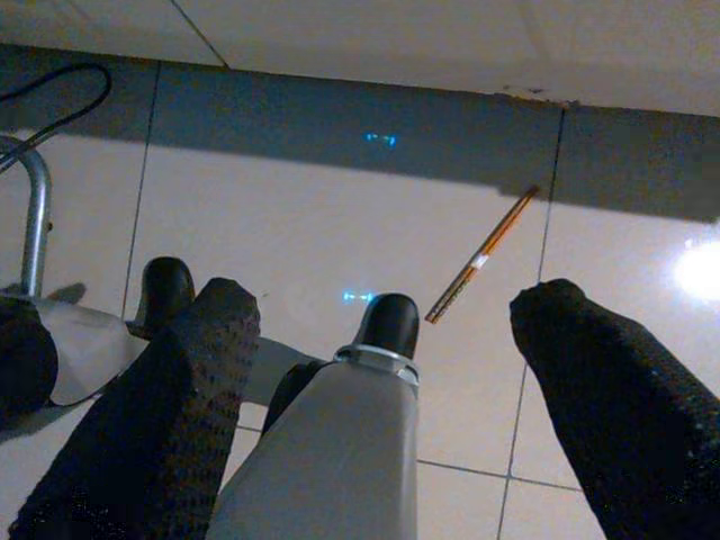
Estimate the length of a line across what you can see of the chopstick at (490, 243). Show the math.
Physical size ≈ 22.9 cm
Edge pixels: (429, 322), (536, 185)
Size in the image = √((536 − 429)² + (322 − 185)²) = 174 px
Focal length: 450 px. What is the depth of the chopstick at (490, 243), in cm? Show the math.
Depth = focal length × physical size ÷ size in the image = 450 × 22.9 ÷ 174 = 59.2 cm
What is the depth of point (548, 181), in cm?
58.6
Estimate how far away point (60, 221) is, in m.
0.659
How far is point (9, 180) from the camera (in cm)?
66.2
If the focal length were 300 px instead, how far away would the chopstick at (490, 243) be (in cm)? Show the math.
Depth = focal length × physical size ÷ size in the image = 300 × 22.9 ÷ 174 = 39.5 cm
